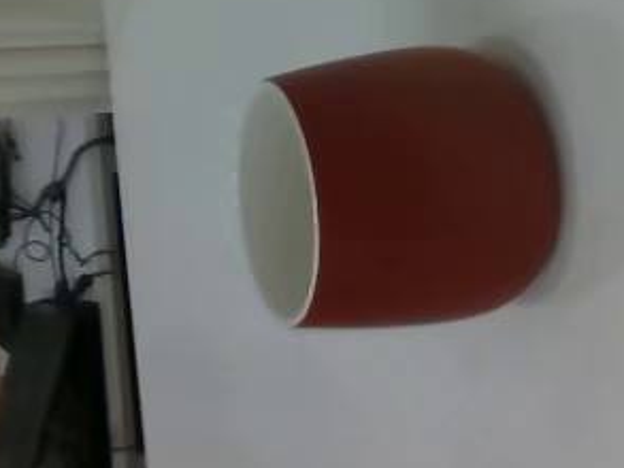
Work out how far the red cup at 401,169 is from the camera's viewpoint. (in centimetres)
Approximately 38.7 centimetres

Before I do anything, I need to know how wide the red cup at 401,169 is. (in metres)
Approximately 0.106 metres

